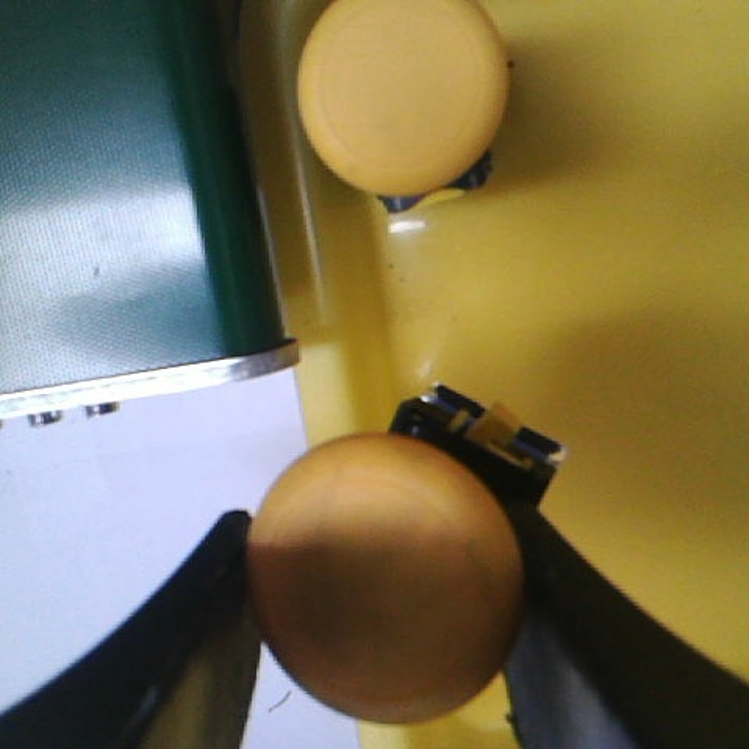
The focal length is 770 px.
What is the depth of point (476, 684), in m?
0.095
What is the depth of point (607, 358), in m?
0.219
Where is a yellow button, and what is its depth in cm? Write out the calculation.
Pixel: (401, 77)
Edge pixels: (299, 97), (505, 97)
Size in pixels = 505 − 299 = 206 px
Physical size ≈ 3.8 cm
Distance from the camera = focal length × physical size / size in pixels = 770 × 3.8 / 206 = 14.2 cm
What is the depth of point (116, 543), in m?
0.250
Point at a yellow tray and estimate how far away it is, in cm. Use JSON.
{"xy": [654, 280], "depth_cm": 21.4}
